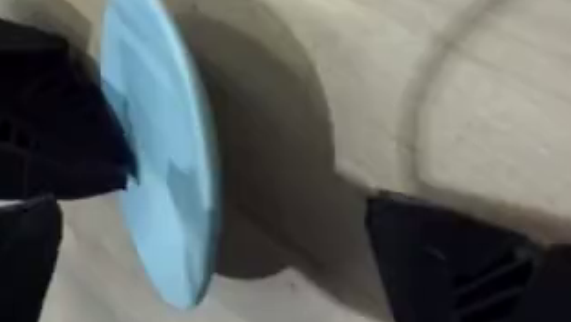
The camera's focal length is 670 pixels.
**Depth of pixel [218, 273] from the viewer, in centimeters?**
Seen from the camera, pixel [218, 273] lies at a depth of 26.6 cm.

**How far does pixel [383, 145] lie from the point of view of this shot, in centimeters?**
Along the camera's viewing axis, pixel [383, 145] is 20.4 cm out.

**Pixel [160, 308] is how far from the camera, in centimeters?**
In this image, the depth of pixel [160, 308] is roughly 29.6 cm.

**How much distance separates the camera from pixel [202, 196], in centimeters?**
The photo places pixel [202, 196] at a depth of 18.4 cm.

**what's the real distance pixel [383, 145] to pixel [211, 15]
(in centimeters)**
The vector from pixel [383, 145] to pixel [211, 15] has a length of 7.7 cm.

